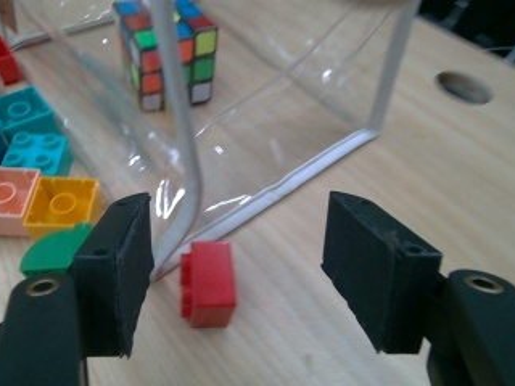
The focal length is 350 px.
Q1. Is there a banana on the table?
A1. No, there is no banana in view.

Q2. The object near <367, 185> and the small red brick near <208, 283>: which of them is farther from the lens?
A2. The object near <367, 185>

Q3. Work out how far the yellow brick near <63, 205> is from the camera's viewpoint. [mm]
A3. 187 millimeters

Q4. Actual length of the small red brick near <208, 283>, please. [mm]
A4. 41 millimeters

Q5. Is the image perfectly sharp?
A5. No, it looks somewhat soft and grainy.

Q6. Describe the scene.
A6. Two black gripper fingers reach over a light wooden surface, with a red toy brick between them. A clear plastic item with pale edging stands behind it, and a colourful puzzle cube is near the top. More toy bricks in several colours sit on the left.

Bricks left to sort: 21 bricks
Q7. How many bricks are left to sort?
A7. There are 21 bricks left to sort.

